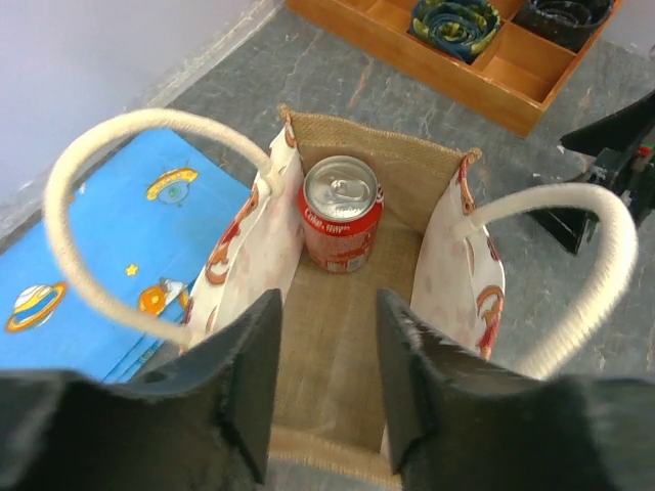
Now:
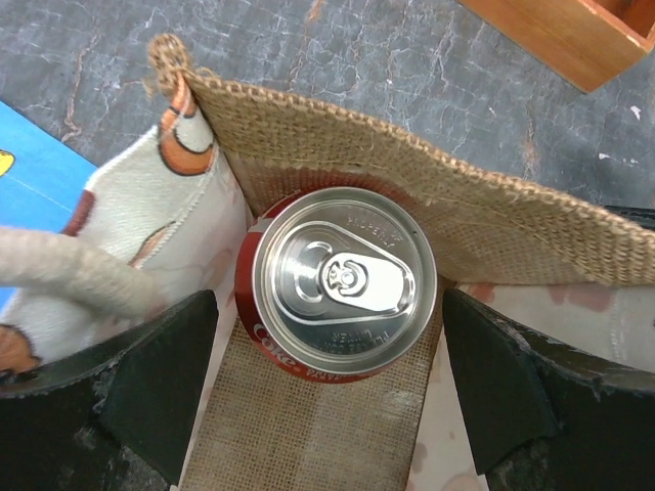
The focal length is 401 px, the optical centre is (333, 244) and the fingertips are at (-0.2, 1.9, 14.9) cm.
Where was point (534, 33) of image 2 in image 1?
[483, 106]
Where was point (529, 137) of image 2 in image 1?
[483, 164]
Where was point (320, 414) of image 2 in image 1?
[351, 297]
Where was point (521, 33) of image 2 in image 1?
[476, 106]
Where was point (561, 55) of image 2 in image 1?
[502, 117]
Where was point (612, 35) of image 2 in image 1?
[521, 103]
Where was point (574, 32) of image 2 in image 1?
[502, 103]
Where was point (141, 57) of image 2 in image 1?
[260, 128]
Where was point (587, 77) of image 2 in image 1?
[520, 128]
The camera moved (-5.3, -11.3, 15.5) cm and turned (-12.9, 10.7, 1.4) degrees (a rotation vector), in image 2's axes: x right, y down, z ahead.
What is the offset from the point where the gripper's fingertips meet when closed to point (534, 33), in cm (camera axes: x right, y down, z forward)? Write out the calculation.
Match in image 1: (483, 106)
Lens distortion: small
Corrected for the turn = (483, 106) rotated by (12.9, -10.7, -1.4) degrees = (409, 2)
Parallax in x = 409 - 534 = -125 px
Pixels from centre = 409 - 333 = 76 px
Depth = (focal length * move right - pixels from centre * move ahead) / parallax = (401 * (-5.3) - 76 * 15.5) / (-125) = (-2125.3 - 1178) / (-125) = -3303.3 / (-125) = 26.4 cm
Right of the camera: about 13.4 cm
Down from the camera: about -14.1 cm
From the fingertips = (right, down, depth) - fingertips = (13.4, -14.1, 26.4) - (-0.2, 1.9, 14.9) = (13.6, -16.0, 11.5) cm
If I closed now, would that point be between the fingertips? no
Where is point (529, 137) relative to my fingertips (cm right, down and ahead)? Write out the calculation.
Match in image 1: (483, 164)
Lens distortion: small
Corrected for the turn = (483, 164) rotated by (12.9, -10.7, -1.4) degrees = (407, 68)
Parallax in x = 407 - 529 = -122 px
Pixels from centre = 407 - 333 = 74 px
Depth = (focal length * move right - pixels from centre * move ahead) / parallax = (401 * (-5.3) - 74 * 15.5) / (-122) = (-2125.3 - 1147) / (-122) = -3272.3 / (-122) = 26.8 cm
Right of the camera: about 13.3 cm
Down from the camera: about -7.3 cm
From the fingertips = (right, down, depth) - fingertips = (13.3, -7.3, 26.8) - (-0.2, 1.9, 14.9) = (13.5, -9.2, 11.9) cm
If I closed now, would that point be between the fingertips? no
